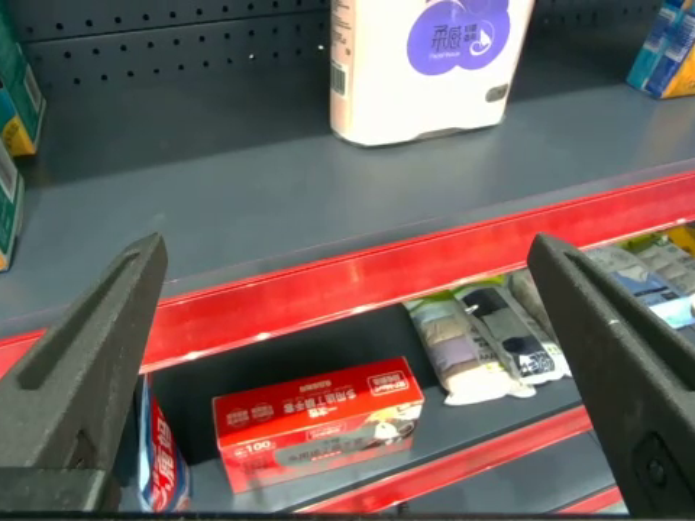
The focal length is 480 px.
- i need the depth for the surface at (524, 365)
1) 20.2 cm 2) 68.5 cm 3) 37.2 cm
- 2) 68.5 cm
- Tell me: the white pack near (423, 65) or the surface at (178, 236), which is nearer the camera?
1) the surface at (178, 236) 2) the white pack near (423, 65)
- 1) the surface at (178, 236)
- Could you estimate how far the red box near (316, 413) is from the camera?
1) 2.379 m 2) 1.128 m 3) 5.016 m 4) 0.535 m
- 4) 0.535 m
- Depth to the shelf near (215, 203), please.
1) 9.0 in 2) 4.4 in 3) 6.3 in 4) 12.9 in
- 4) 12.9 in
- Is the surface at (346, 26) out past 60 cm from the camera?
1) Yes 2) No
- 2) No
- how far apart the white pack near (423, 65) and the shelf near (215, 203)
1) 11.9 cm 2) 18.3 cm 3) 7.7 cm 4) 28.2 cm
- 2) 18.3 cm
